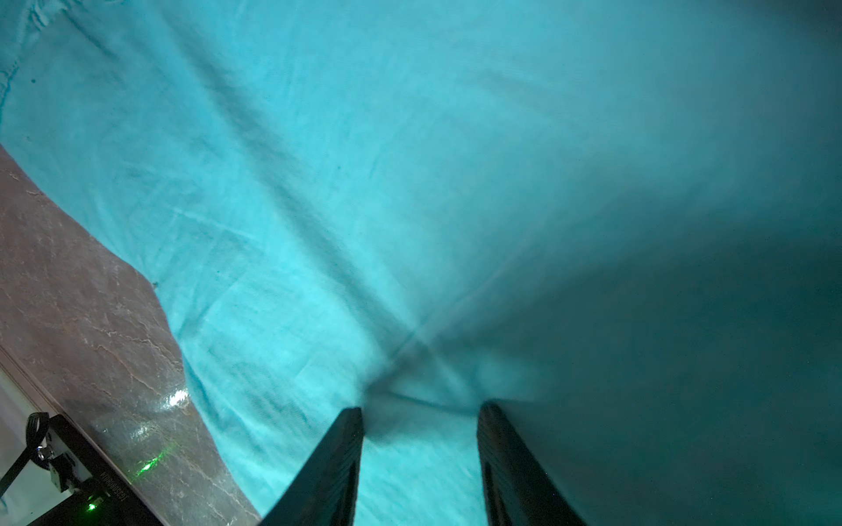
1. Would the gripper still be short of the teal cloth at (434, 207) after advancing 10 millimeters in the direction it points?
Yes.
